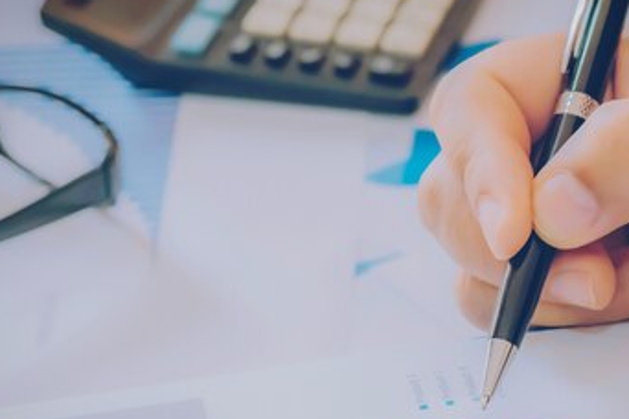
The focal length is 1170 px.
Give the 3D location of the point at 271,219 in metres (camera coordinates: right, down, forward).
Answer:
(-0.02, 0.00, 0.48)

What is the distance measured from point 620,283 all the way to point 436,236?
73 mm

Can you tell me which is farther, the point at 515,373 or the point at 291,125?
the point at 291,125

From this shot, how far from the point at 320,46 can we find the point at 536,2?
12 cm

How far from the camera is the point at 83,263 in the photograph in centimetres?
47

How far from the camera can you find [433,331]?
0.43 m

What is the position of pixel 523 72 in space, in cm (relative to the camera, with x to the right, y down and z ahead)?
(8, -5, 46)

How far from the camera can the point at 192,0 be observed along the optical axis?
1.87 feet

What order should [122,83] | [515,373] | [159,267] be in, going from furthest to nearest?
[122,83] > [159,267] > [515,373]

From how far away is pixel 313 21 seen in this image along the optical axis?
541 mm

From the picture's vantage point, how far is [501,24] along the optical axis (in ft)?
1.86

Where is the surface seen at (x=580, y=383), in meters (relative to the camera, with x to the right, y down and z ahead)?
(0.09, 0.06, 0.38)

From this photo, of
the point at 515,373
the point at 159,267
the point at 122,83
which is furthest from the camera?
the point at 122,83

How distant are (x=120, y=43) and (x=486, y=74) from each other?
185 mm

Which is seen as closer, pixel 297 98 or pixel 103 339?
pixel 103 339

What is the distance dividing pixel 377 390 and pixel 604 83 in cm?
14

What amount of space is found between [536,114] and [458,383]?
4.9 inches

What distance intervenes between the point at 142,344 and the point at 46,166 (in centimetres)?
12

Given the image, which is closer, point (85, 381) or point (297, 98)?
point (85, 381)

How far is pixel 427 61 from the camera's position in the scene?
53 centimetres

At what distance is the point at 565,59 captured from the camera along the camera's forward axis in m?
0.44

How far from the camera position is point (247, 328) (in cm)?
44

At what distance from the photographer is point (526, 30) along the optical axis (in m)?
0.56
